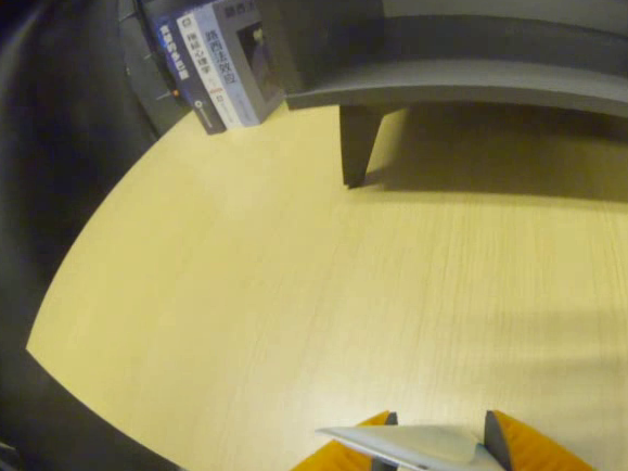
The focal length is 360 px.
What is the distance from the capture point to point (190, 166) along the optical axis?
1.579 feet

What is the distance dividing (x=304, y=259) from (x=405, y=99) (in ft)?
0.516

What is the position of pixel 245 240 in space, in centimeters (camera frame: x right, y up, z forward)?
(-6.4, -0.4, 32.8)

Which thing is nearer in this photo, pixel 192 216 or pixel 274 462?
pixel 274 462

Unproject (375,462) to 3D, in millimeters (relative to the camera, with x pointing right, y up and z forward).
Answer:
(13, -83, 92)

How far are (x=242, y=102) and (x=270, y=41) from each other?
0.287m

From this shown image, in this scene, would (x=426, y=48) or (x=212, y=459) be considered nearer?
(x=212, y=459)

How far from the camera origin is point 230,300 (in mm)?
286

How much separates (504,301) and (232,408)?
21.0cm

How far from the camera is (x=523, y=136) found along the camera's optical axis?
0.322m

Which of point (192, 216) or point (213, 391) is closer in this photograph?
point (213, 391)

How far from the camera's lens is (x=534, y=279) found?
8.22 inches

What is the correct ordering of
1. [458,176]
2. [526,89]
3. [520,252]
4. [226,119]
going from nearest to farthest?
[526,89], [520,252], [458,176], [226,119]

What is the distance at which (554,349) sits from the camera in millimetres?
170

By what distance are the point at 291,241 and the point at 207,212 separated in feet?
0.426

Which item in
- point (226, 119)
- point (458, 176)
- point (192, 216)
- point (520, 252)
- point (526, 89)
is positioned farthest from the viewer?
point (226, 119)

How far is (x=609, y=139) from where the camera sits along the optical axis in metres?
0.288

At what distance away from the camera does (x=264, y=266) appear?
11.75 inches

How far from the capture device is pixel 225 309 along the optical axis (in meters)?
0.281

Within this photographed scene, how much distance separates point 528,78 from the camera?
183mm

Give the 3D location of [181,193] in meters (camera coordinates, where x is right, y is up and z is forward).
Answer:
(-0.174, 0.064, 0.434)

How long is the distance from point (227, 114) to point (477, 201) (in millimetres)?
397

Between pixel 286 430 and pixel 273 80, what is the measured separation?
518 millimetres
